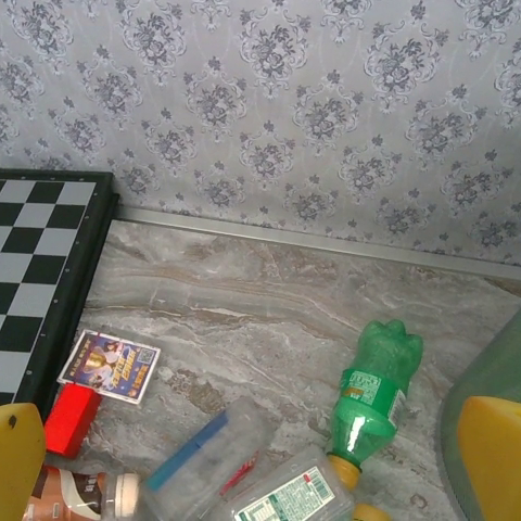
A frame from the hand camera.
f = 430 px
**Question:** What is the lateral distance, with direction, from the gripper tips to the green bottle?
1) 4.4 in to the right
2) 4.4 in to the left
**Answer:** 1) 4.4 in to the right

**Question:** How far forward along the gripper's pointing direction does the green bottle sit relative to the gripper's fingertips?
1) 4.3 in
2) 8.8 in
3) 2.1 in
**Answer:** 2) 8.8 in

